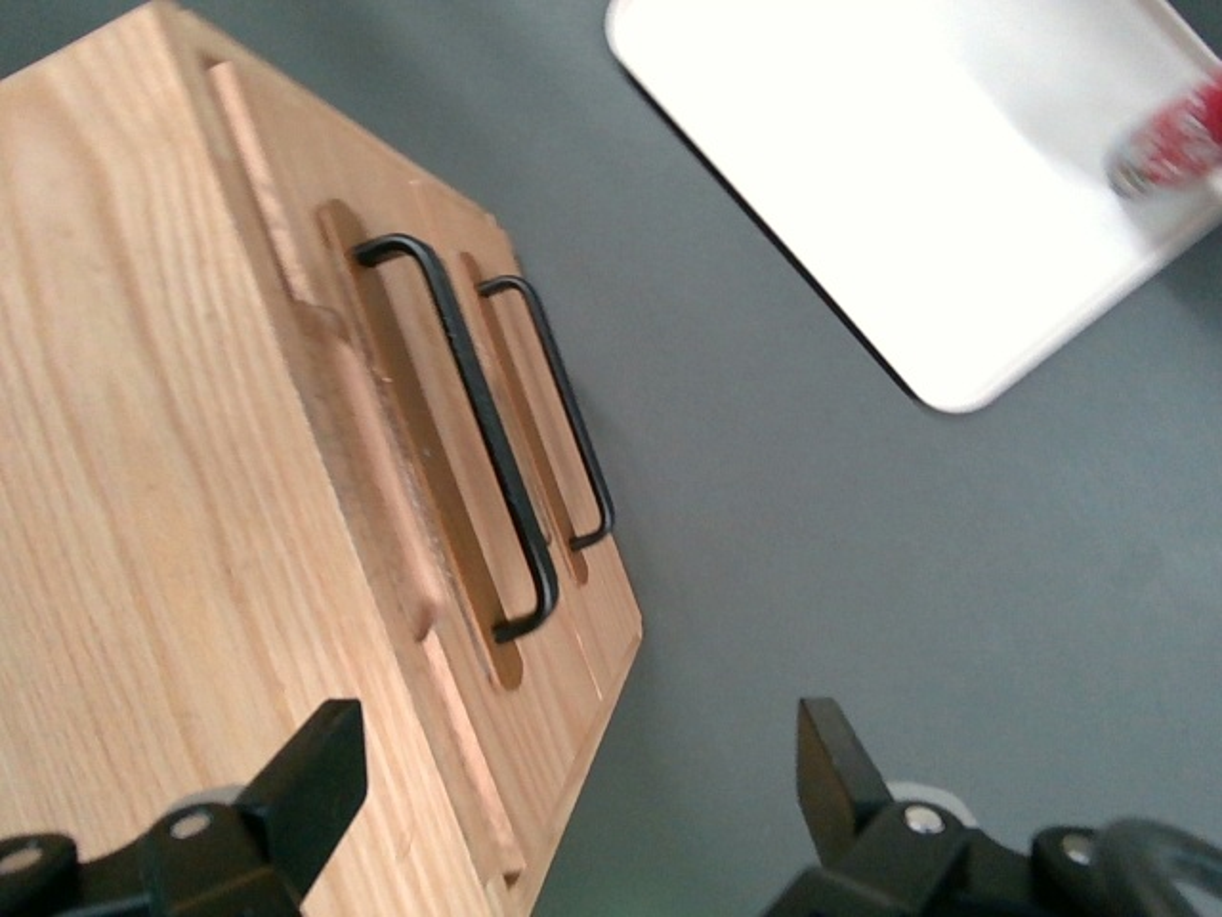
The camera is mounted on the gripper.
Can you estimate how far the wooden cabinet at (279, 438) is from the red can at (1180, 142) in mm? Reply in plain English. The estimated distance from the wooden cabinet at (279, 438) to the red can at (1180, 142) is 486 mm.
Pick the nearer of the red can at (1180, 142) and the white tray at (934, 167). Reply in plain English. In this photo, of the red can at (1180, 142) and the white tray at (934, 167), the one closer to the camera is the red can.
